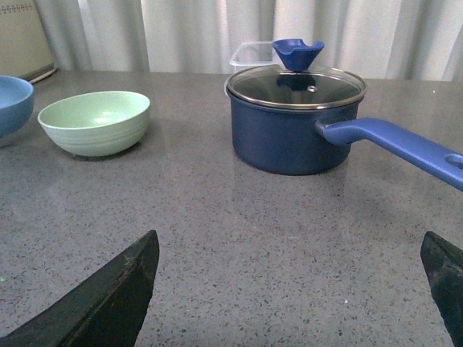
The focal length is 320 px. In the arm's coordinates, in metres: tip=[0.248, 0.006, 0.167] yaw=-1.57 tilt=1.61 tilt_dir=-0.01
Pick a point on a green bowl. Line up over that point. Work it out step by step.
Green bowl: pixel (75, 131)
Going straight down, the gripper lands: below the picture
Error right in the picture ≈ -0.219 m
Error up in the picture ≈ 0.267 m
Picture right, in the arm's axes = (cos(yaw), sin(yaw)) = (cos(-1.57), sin(-1.57)) = (0.001, -1.000)
Picture up, in the arm's axes = (-sin(yaw), cos(yaw)) = (1.000, 0.001)
Move = error right · picture right + error up · picture up = -0.219 · (0.001, -1.000) + 0.267 · (1.000, 0.001) = (0.267, 0.219) m
Goal = tip + move = (0.248, 0.006) + (0.267, 0.219) = (0.515, 0.225) m
Distance to move = √(0.267² + 0.219²) = 0.345 m
Lined up already (within 0.02 m)? 0.345 ≥ 0.02, so no
